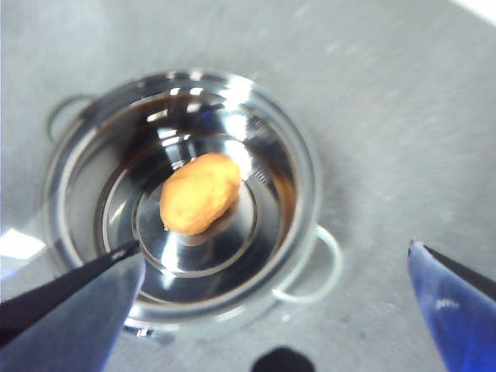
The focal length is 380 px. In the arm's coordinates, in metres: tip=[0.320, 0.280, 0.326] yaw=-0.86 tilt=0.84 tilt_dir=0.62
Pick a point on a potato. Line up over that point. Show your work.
Potato: at (200, 193)
Going straight down, the gripper lands at: (244, 329)
Error right in the image ≈ -0.052 m
Error up in the image ≈ 0.112 m
Image right, in the arm's axes = (cos(yaw), sin(yaw)) = (cos(-0.86), sin(-0.86)) = (0.652, -0.758)
Image up, in the arm's axes = (-sin(yaw), cos(yaw)) = (0.758, 0.652)
Move = error right * image right + error up * image up = -0.052 * (0.652, -0.758) + 0.112 * (0.758, 0.652) = (0.051, 0.112) m
New position = tip + move = (0.320, 0.280) + (0.051, 0.112) = (0.371, 0.392) m
Distance to move = sqrt(0.051^2 + 0.112^2) = 0.123 m
Lined up before the move (within 0.02 m)? 0.123 >= 0.02, so no
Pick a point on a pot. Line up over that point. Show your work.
Pot: at (304, 178)
Going straight down, the gripper lands at: (244, 329)
Error right in the image ≈ 0.043 m
Error up in the image ≈ 0.117 m
Image right, in the arm's axes = (cos(yaw), sin(yaw)) = (cos(-0.86), sin(-0.86)) = (0.652, -0.758)
Image up, in the arm's axes = (-sin(yaw), cos(yaw)) = (0.758, 0.652)
Move = error right * image right + error up * image up = 0.043 * (0.652, -0.758) + 0.117 * (0.758, 0.652) = (0.117, 0.044) m
New position = tip + move = (0.320, 0.280) + (0.117, 0.044) = (0.437, 0.324) m
Distance to move = sqrt(0.117^2 + 0.044^2) = 0.125 m
Lined up before the move (within 0.02 m)? 0.125 >= 0.02, so no
